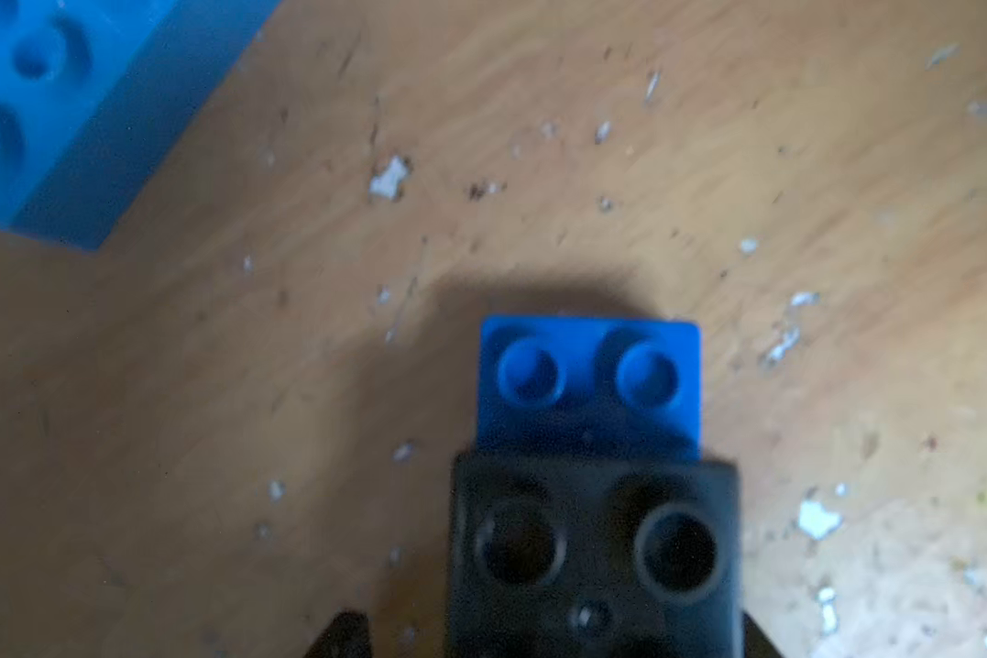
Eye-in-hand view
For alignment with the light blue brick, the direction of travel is left.
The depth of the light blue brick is 0.091 metres.
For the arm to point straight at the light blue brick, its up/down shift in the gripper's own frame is 0.080 metres up.
